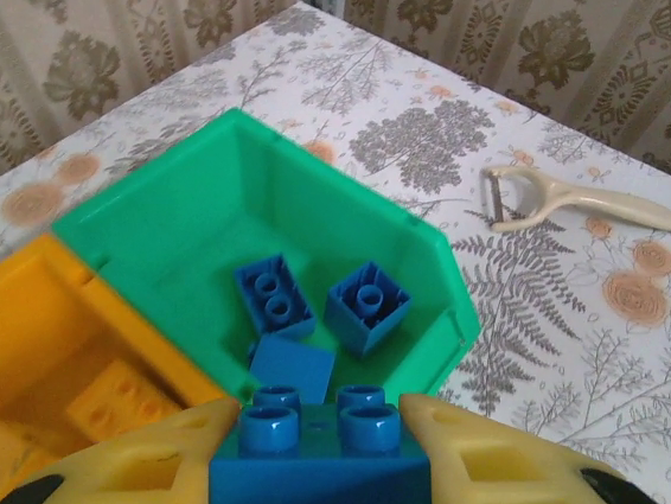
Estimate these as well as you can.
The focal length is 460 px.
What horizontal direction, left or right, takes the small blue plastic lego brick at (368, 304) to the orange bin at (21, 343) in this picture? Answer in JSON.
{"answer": "left"}
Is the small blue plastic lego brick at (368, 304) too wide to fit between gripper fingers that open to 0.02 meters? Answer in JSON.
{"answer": true}
